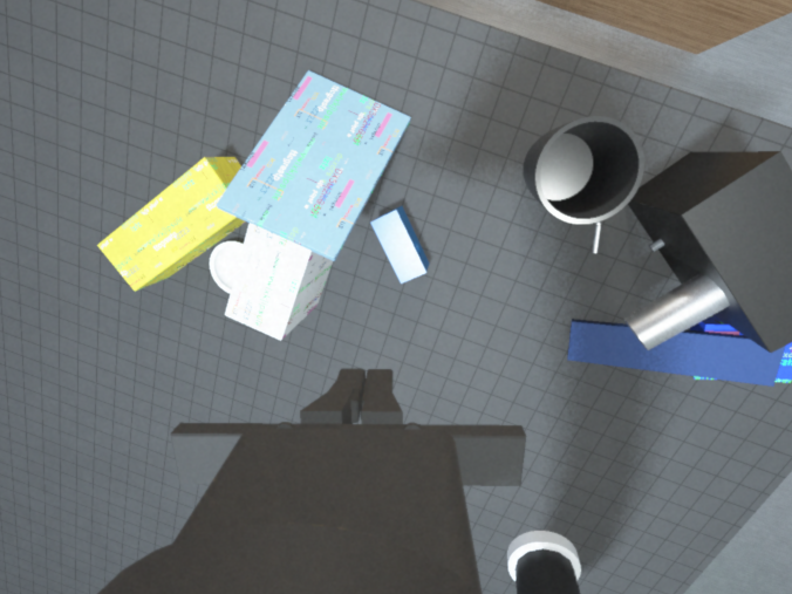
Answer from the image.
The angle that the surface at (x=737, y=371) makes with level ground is 13°.
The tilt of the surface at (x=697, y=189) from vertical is 0°.
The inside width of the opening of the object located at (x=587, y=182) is 2.5 inches.
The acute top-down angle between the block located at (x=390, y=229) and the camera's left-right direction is 63°.
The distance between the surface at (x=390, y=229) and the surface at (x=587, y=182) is 7.3 inches.
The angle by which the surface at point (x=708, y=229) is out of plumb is 90°.
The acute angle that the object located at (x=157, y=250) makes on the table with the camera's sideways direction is 33°.
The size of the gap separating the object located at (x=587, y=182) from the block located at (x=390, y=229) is 4.5 inches.
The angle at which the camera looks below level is 68°.
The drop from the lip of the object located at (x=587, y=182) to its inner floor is 4.1 inches.
